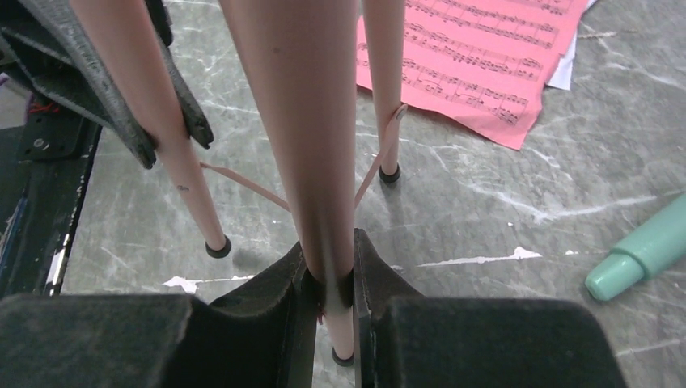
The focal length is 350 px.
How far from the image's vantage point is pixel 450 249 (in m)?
0.298

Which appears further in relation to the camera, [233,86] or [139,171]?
[233,86]

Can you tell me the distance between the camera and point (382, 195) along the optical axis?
12.74 inches

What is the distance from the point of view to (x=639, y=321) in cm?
26.2

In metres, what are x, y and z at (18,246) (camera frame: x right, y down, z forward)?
(-0.329, 0.054, 0.345)

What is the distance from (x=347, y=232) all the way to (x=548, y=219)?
27.2cm

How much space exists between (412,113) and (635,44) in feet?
0.783

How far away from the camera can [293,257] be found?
0.105m

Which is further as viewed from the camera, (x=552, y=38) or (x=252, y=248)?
(x=552, y=38)

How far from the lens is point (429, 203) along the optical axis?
0.316 meters

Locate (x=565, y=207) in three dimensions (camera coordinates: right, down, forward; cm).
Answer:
(18.6, 1.3, 30.0)

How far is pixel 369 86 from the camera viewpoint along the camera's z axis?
357 millimetres

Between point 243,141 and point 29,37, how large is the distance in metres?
0.240

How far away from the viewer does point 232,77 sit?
399 mm

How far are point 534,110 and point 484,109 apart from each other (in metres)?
0.046

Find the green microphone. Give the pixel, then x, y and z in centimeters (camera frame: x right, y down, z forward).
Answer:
(647, 246), at (21.9, 4.0, 25.5)

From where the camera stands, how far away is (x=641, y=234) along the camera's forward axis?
26.3 centimetres

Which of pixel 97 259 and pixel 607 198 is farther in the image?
pixel 97 259
